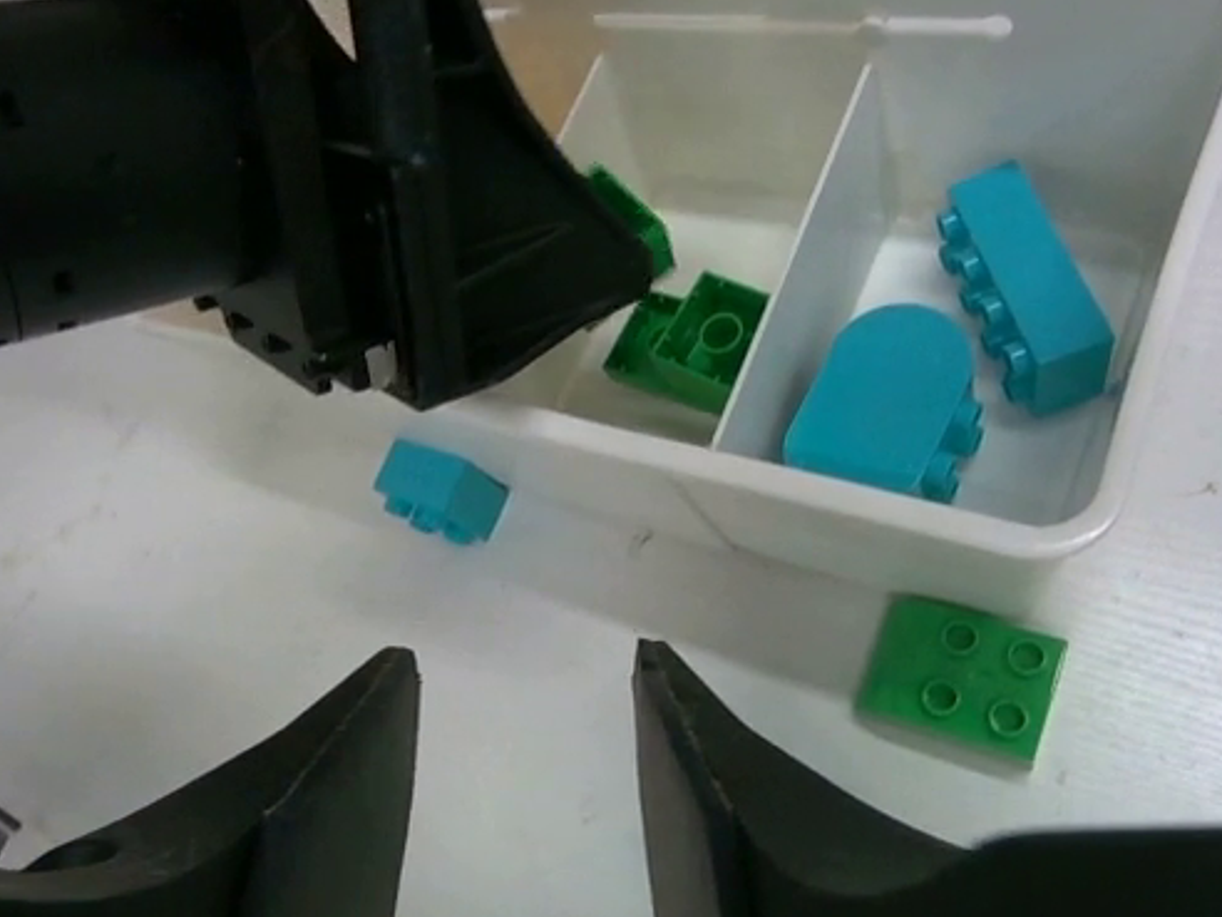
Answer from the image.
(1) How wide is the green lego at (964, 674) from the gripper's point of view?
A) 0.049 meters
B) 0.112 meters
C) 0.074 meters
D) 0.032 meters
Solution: D
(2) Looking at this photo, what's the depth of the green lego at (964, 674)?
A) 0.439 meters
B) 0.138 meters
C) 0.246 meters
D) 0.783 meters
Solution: C
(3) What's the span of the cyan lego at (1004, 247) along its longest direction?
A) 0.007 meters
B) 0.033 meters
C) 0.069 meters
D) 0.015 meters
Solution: C
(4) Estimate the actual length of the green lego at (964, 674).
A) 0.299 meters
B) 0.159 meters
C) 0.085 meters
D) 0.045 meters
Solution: D
